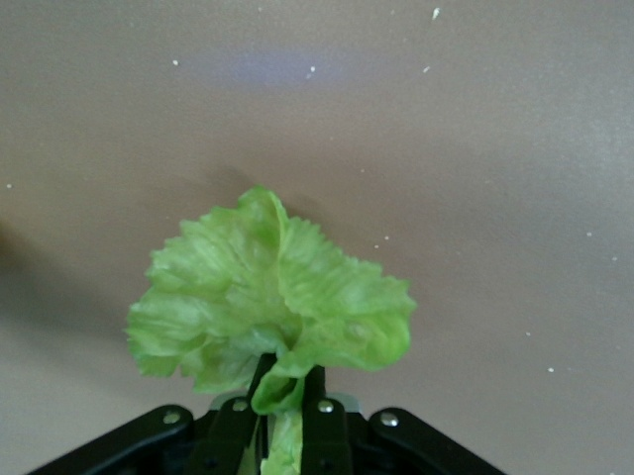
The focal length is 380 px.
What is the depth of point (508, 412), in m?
0.172
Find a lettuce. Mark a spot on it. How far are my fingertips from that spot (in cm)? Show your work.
Where the fingertips would meet: at (294, 378), depth ≈ 16.4 cm
Lettuce: at (267, 302), depth ≈ 14.1 cm
Forward = object depth - fingertip depth = 14.1 - 16.4 = -2.3 cm
Right of the fingertips ≈ -0.8 cm
Down from the fingertips ≈ -3.7 cm
Total distance = √(forward² + right² + down²) = √((-2.3)² + (-0.8)² + (-3.7)²) = 4.4 cm
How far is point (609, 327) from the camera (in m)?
0.152
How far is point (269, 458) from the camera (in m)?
0.131
